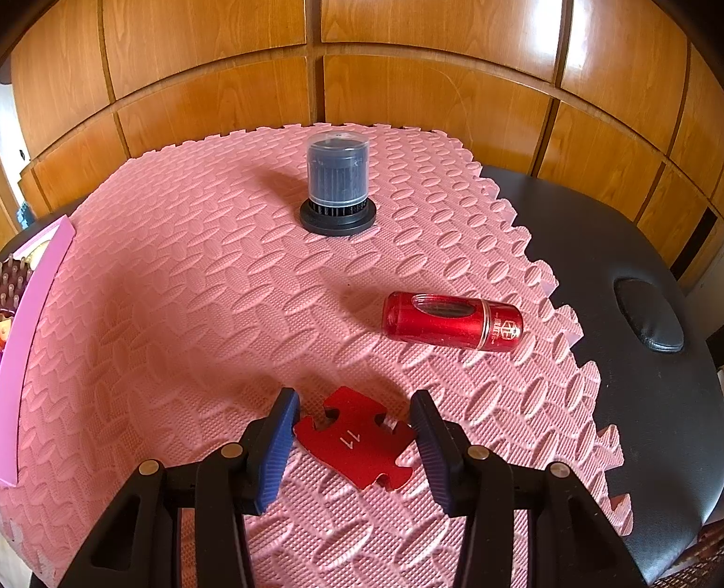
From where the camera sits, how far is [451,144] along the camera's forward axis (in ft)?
1.20

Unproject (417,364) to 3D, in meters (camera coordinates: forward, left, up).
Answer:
(0.139, -0.028, -0.035)

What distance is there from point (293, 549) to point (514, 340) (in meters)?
0.14

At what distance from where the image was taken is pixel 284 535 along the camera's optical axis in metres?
0.08

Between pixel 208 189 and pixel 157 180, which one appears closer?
pixel 208 189

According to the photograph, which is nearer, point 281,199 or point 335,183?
point 335,183

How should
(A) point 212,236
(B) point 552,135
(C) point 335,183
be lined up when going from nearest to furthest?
(C) point 335,183, (A) point 212,236, (B) point 552,135

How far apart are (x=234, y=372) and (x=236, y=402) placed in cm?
1.6

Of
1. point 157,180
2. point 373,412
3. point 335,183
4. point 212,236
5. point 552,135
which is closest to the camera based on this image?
point 373,412

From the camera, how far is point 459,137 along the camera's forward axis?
1.345 feet

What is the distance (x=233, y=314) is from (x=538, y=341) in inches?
7.16

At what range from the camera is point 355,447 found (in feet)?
0.34

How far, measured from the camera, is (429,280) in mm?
178

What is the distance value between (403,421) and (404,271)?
9.5cm

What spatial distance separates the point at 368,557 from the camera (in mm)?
78

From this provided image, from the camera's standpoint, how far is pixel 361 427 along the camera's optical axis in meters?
0.11

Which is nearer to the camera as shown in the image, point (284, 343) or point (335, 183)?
point (284, 343)

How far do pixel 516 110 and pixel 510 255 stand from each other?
0.34m

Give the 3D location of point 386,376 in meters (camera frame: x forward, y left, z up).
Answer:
(0.134, -0.012, -0.039)

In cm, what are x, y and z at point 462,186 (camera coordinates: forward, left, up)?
(27.1, -10.3, 11.2)

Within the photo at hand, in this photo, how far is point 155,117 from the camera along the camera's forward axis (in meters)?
0.34

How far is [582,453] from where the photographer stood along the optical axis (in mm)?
102

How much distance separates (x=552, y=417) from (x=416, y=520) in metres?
0.09
